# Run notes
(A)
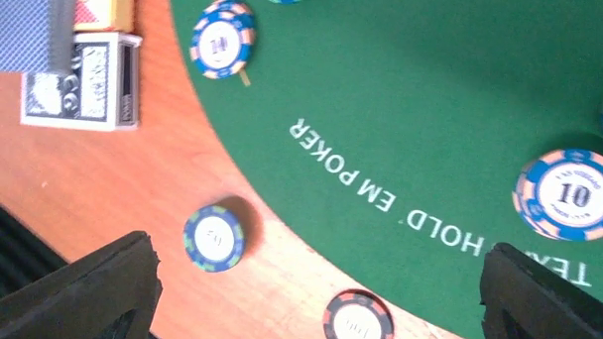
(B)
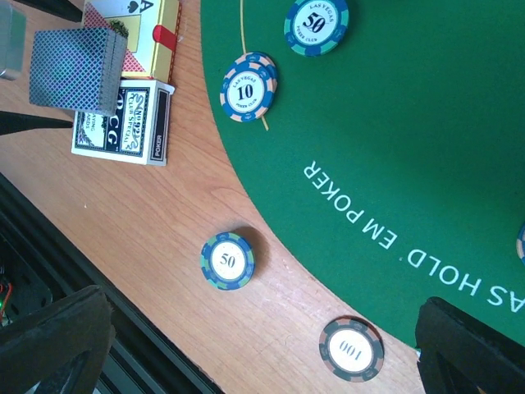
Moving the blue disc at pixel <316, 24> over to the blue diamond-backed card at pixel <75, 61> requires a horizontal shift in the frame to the left.
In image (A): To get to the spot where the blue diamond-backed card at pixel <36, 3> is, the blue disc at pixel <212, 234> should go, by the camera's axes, 4.7 inches left, 5.7 inches up and 0.6 inches forward.
